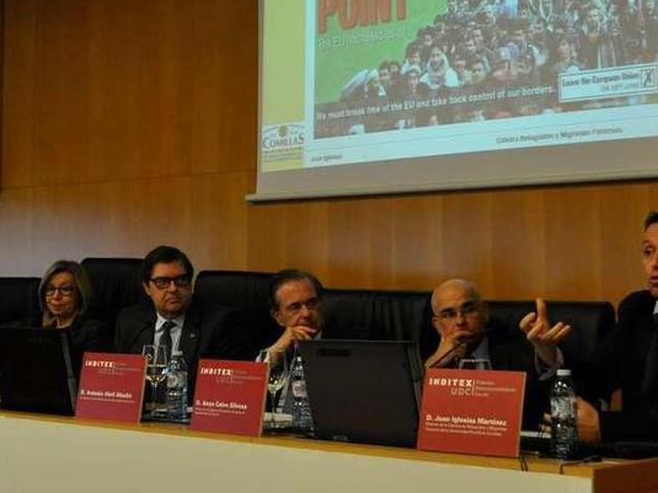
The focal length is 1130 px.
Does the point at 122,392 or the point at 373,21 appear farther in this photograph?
the point at 373,21

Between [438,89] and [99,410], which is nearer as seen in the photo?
[99,410]

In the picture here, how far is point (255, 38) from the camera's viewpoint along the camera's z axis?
17.5 ft

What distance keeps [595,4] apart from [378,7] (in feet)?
3.34

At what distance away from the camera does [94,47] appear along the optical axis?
6.08m

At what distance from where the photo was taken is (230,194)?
213 inches

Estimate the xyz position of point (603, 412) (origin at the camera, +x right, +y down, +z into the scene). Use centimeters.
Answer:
(49, 30, 202)

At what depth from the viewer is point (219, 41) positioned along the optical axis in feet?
18.1

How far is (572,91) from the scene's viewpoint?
416 cm

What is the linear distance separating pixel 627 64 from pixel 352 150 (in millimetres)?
1290

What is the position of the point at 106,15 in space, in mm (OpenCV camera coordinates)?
(-1195, -1241, 6045)

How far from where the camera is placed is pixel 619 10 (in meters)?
4.06

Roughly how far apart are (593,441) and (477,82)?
2657mm

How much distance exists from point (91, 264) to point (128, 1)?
169cm

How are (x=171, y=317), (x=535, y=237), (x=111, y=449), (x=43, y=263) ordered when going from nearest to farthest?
(x=111, y=449), (x=171, y=317), (x=535, y=237), (x=43, y=263)

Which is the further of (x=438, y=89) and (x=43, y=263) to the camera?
(x=43, y=263)

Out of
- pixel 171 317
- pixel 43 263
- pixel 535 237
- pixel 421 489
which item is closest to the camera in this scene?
pixel 421 489

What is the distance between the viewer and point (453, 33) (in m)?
4.54

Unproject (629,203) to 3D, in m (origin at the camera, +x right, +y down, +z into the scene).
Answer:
(1.10, -0.16, 4.12)

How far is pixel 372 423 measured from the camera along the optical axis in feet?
6.52

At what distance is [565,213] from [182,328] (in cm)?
156

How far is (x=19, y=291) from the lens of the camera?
5209 millimetres

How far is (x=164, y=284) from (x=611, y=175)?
167 centimetres
